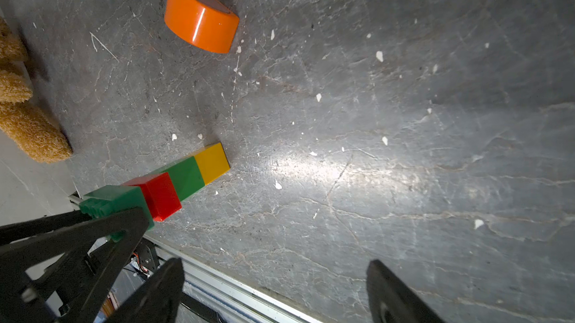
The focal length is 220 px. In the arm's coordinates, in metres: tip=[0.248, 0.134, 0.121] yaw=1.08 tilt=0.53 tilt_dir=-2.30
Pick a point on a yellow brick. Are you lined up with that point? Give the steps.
Yellow brick: pixel (210, 157)
Going straight down, the gripper lands at: (345, 165)
Offset right in the picture ≈ -0.137 m
Offset up in the picture ≈ -0.014 m, after correcting for the viewing angle (in raw pixels, the point is above the landing spot)
Picture right, in the arm's axes = (cos(yaw), sin(yaw)) = (cos(1.08), sin(1.08)) = (0.471, 0.882)
Picture up, in the arm's axes = (-sin(yaw), cos(yaw)) = (-0.882, 0.471)
Move = offset right × picture right + offset up × picture up = -0.137 × (0.471, 0.882) + (-0.014) × (-0.882, 0.471) = (-0.052, -0.127) m
Target = tip + move = (0.248, 0.134) + (-0.052, -0.127) = (0.196, 0.007) m
Length of the move = √((-0.052)² + (-0.127)²) = 0.137 m
Lined up (within 0.02 m)? 0.137 ≥ 0.02, so no
